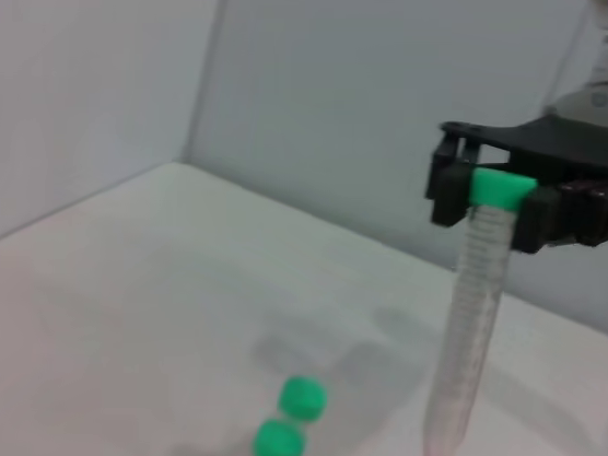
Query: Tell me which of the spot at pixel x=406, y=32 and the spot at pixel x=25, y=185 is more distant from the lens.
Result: the spot at pixel x=406, y=32
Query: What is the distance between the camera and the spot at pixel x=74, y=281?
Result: 523 mm
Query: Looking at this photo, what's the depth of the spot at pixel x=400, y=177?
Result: 789 mm
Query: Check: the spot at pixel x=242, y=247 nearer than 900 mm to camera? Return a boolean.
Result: true
